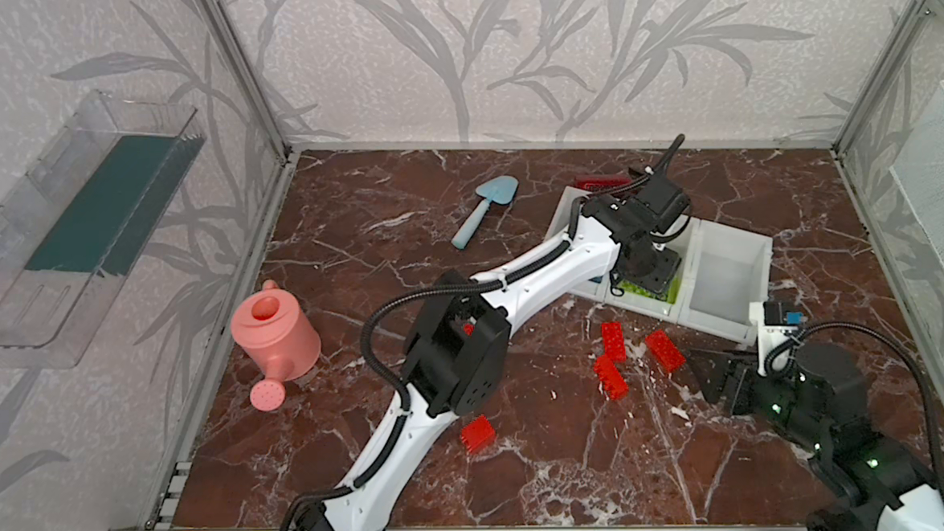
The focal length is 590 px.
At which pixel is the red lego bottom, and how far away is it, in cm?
(479, 434), 84.0 cm
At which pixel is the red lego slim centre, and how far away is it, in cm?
(609, 374), 89.4 cm
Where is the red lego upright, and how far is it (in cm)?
(615, 348), 92.9 cm
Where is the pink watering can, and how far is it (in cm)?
(271, 322), 85.0 cm
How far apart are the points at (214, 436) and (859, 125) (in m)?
1.270
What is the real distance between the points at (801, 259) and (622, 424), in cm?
45.4
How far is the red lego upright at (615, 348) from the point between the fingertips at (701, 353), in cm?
15.5
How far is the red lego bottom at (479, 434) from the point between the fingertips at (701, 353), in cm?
33.3
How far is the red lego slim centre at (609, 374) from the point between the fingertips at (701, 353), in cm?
15.0
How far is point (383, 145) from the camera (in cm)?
126.8
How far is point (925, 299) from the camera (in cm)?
102.5
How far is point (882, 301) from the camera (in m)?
1.007
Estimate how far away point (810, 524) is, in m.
0.688
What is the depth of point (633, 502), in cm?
80.2
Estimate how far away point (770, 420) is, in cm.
70.2
